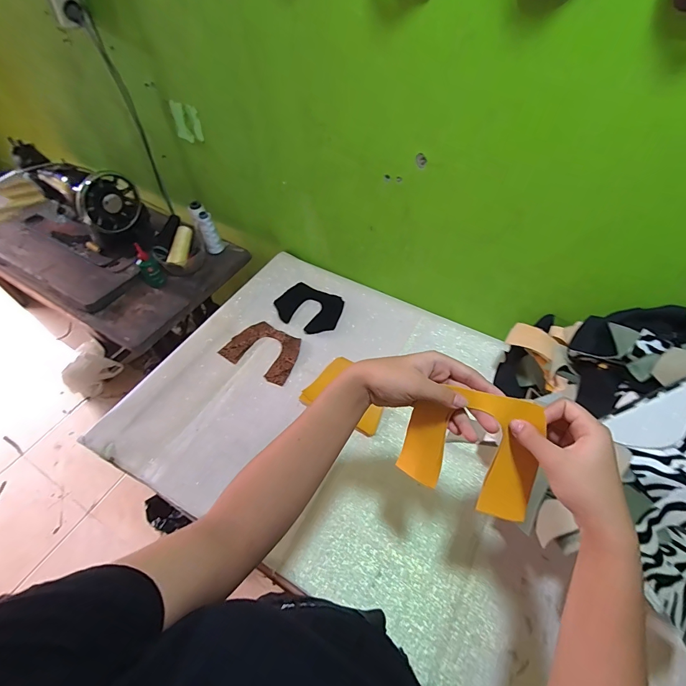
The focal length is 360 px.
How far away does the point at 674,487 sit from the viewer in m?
0.43

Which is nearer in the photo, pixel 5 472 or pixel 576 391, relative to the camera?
pixel 576 391

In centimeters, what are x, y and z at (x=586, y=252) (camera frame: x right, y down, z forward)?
(38.9, -14.5, 56.8)

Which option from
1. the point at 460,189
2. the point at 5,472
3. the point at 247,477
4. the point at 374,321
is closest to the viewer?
the point at 247,477

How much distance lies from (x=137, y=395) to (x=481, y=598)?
2.270ft

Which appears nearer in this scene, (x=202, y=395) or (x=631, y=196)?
(x=631, y=196)

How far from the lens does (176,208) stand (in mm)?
1116

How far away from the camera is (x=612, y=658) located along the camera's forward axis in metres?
0.26

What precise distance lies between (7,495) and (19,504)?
0.225 ft

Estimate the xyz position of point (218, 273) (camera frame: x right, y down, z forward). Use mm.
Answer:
(-333, -189, 984)

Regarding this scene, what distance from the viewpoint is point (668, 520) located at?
42.3 centimetres

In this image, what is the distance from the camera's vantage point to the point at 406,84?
547mm

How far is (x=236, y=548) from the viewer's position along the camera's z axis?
1.069 feet

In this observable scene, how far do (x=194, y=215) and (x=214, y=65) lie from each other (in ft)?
1.12

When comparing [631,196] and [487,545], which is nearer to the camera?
[631,196]

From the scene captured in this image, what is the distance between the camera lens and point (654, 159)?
45.1 cm

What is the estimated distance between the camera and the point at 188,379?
0.76 meters

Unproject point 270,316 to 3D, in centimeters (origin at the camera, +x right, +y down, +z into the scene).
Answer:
(-16.8, -6.2, 85.5)

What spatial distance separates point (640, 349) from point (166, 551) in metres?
0.62

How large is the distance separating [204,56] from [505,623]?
1.12 m

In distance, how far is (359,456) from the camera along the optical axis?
65.4 cm

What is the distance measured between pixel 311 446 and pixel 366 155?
21.43 inches

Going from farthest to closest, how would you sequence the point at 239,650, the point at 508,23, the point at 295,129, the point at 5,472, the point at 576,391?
the point at 5,472 → the point at 295,129 → the point at 576,391 → the point at 508,23 → the point at 239,650
